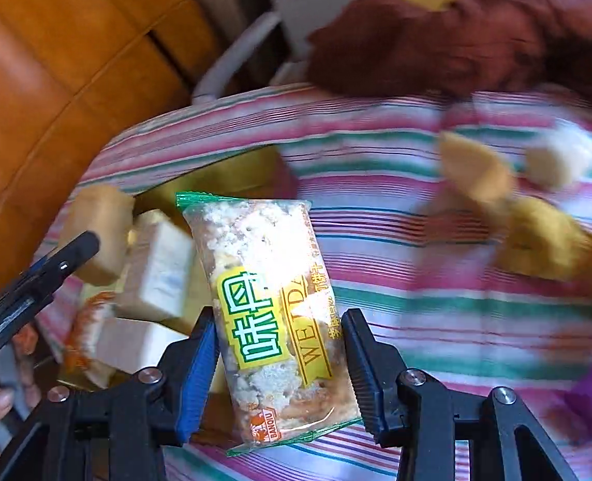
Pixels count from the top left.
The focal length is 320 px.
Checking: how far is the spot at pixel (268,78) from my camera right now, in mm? 1103 millimeters
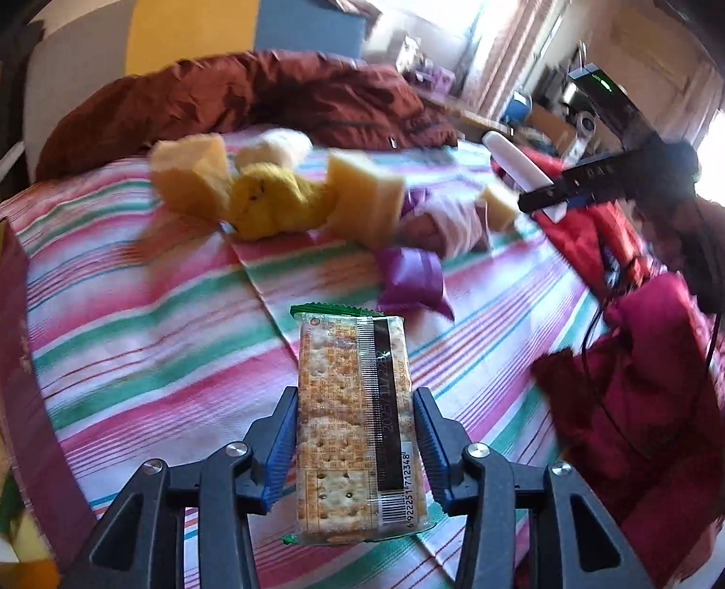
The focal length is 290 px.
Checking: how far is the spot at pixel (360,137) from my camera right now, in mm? 360 millimeters
